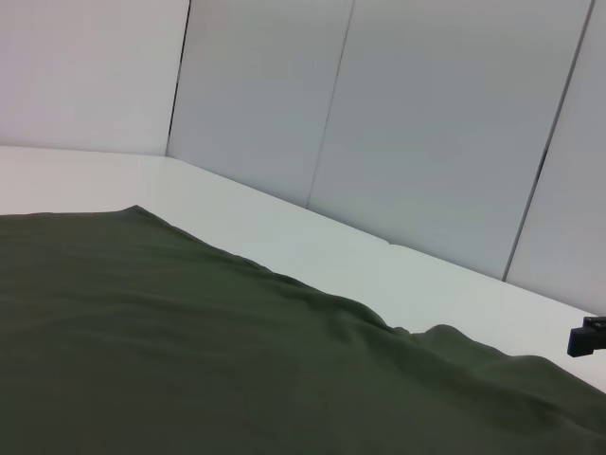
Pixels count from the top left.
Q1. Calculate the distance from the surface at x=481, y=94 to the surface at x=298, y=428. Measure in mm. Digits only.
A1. 652

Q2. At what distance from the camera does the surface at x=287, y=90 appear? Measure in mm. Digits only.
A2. 1066

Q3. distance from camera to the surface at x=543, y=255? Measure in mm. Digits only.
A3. 833

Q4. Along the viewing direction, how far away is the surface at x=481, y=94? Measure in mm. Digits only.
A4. 862

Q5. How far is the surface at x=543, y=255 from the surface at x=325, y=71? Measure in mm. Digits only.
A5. 473

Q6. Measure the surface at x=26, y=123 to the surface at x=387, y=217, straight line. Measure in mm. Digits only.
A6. 643

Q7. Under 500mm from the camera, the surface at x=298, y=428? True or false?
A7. True.

